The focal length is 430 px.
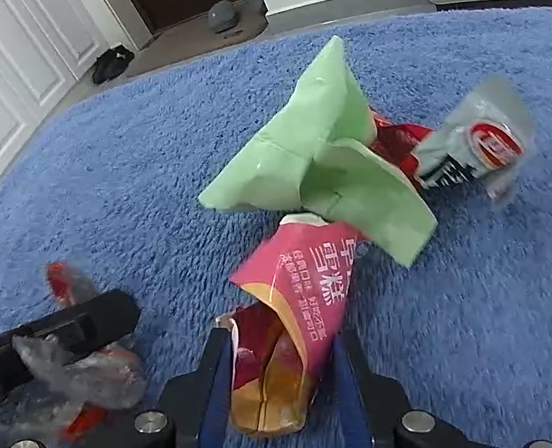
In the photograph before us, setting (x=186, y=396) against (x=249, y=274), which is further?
(x=249, y=274)

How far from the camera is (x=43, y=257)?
0.24 meters

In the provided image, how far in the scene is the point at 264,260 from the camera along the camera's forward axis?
12.8cm

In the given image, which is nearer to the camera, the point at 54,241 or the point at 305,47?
the point at 54,241

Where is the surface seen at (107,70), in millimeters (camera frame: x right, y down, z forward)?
(-890, -812, 2005)

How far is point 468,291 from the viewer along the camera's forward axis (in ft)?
0.40

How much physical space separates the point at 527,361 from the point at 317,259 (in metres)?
0.07

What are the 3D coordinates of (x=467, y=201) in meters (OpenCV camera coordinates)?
(0.070, -0.009, 0.144)

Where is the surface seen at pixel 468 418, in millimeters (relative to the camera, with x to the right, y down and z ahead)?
(53, 53, 98)

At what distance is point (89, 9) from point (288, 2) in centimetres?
124.5

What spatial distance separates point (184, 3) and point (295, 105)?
7.685ft

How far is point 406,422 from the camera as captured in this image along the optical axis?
0.07m

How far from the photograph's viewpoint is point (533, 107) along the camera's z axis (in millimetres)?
160

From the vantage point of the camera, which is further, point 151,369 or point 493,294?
point 151,369

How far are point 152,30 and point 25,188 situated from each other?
2.30 metres

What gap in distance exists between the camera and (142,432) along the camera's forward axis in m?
0.07

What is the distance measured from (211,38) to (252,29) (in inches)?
9.49

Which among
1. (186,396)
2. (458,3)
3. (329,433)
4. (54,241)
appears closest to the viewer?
(186,396)

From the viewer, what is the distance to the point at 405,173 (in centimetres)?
14.1

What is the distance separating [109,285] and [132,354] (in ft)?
0.16

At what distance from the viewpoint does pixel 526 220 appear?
0.13 meters

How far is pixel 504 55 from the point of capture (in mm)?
191

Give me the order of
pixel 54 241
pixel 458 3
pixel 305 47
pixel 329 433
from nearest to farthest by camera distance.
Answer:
pixel 329 433
pixel 54 241
pixel 305 47
pixel 458 3
